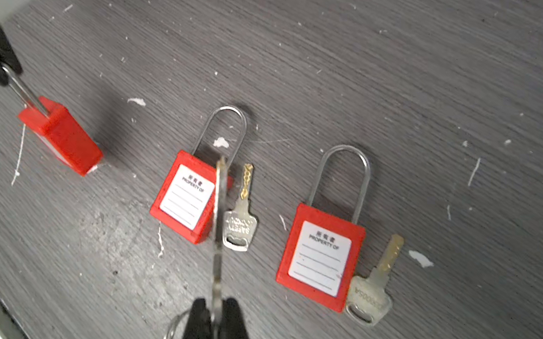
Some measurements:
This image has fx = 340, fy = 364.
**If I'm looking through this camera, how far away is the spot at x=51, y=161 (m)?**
~0.247 m

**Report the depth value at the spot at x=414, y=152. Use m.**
~0.225 m

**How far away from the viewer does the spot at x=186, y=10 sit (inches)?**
~9.7 in

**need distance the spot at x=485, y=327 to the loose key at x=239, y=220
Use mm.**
~143 mm

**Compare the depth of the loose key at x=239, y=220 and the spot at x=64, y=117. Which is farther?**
the loose key at x=239, y=220

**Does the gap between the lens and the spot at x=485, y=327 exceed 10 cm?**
yes

